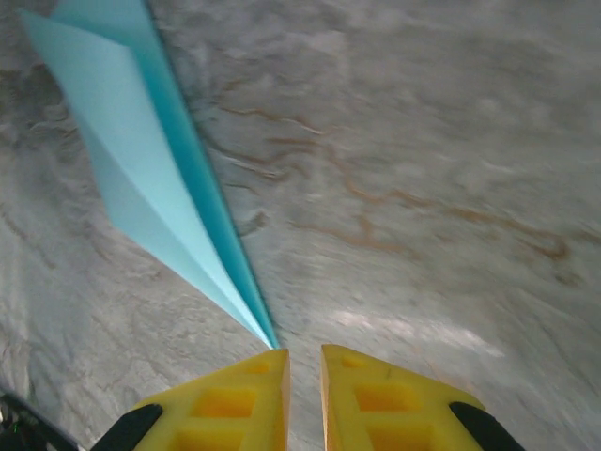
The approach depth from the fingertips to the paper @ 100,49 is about 4.1 in.
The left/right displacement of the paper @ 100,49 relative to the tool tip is 3.4 in to the left.
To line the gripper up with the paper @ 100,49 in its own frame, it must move 2.9 in up.
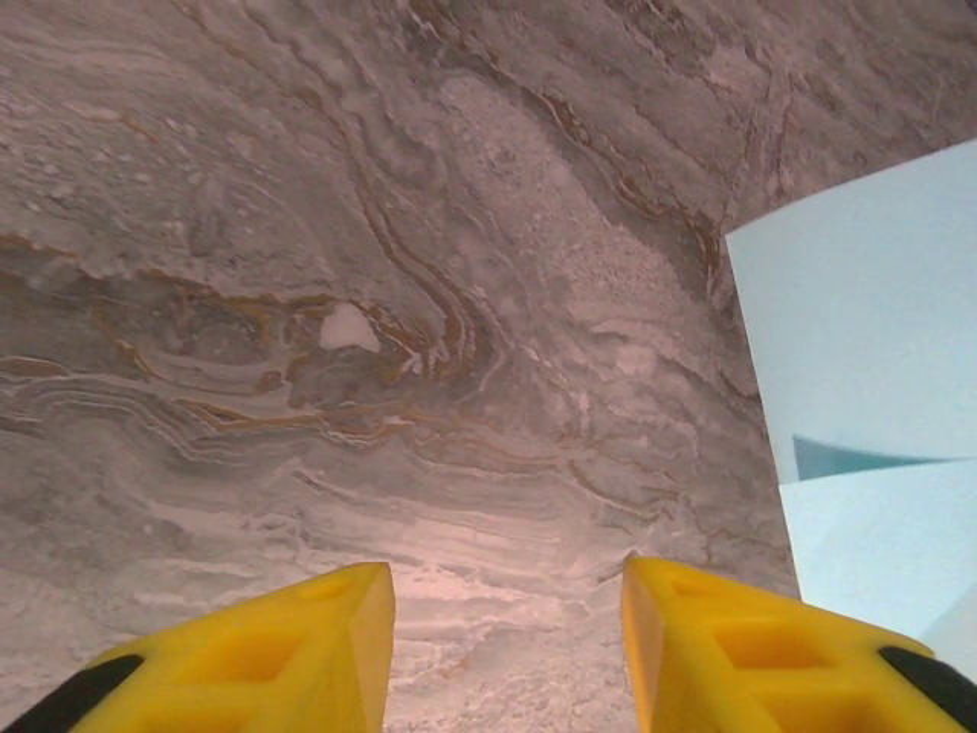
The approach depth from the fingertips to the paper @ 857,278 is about 5.7 in.
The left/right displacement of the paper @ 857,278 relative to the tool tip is 5.1 in to the right.
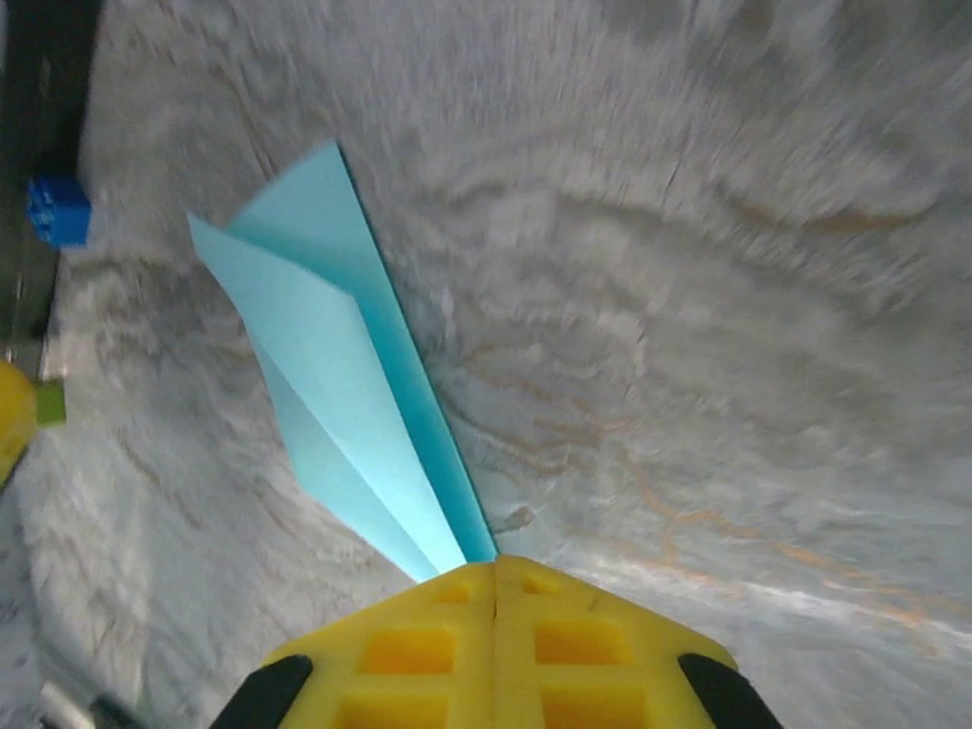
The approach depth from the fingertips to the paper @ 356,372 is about 4.1 in.
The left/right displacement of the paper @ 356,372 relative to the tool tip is 1.7 in to the left.
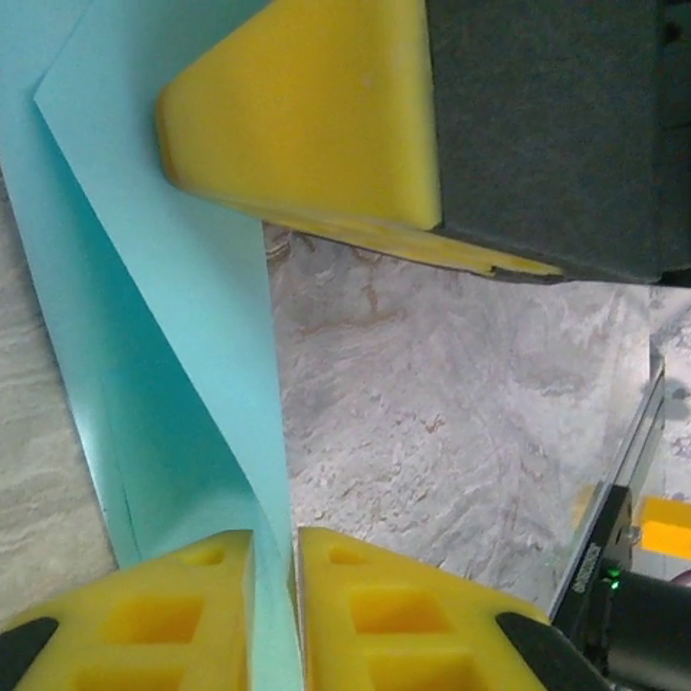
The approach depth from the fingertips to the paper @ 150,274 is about 0.6 in.
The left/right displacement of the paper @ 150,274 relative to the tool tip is 0.8 in to the left.
